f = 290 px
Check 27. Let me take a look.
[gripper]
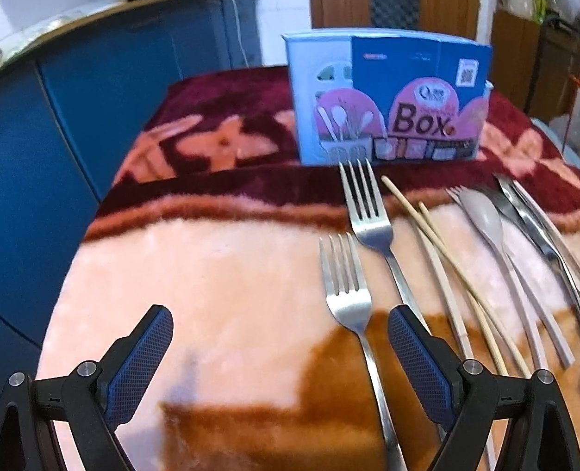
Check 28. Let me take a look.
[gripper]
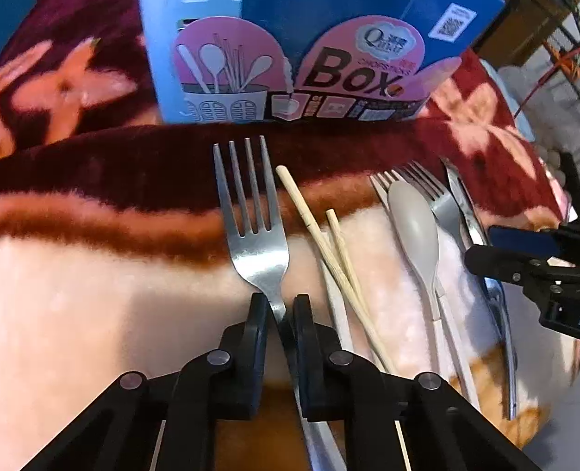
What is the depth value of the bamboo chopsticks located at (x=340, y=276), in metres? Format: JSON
{"answer_m": 0.130}
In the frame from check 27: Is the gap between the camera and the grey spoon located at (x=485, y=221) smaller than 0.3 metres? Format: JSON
{"answer": true}
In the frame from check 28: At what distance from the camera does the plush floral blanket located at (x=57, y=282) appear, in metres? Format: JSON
{"answer_m": 0.101}
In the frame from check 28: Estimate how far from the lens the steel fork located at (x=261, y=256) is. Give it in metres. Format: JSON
{"answer_m": 0.125}
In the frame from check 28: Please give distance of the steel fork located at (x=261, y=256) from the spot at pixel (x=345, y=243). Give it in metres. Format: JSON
{"answer_m": 0.043}
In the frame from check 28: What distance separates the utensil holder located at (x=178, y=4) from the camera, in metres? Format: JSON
{"answer_m": 0.079}
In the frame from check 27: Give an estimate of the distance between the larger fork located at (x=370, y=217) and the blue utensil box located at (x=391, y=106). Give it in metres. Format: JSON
{"answer_m": 0.087}
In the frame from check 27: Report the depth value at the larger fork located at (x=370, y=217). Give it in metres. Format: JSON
{"answer_m": 0.185}
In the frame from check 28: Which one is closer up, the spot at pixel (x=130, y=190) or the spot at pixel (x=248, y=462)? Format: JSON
{"answer": "spot at pixel (x=248, y=462)"}
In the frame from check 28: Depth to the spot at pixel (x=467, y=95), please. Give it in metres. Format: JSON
{"answer_m": 0.239}
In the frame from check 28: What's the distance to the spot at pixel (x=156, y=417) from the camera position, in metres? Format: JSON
{"answer_m": 0.062}
